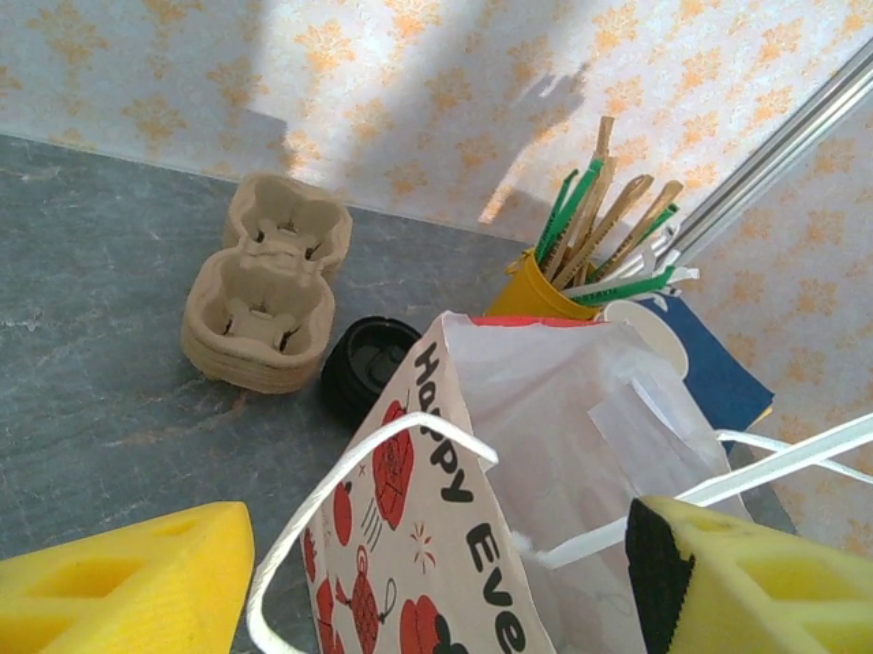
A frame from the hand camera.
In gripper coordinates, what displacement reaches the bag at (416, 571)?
left by 0.8 cm, down by 11.1 cm, forward by 8.3 cm
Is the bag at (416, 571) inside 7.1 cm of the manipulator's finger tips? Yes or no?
no
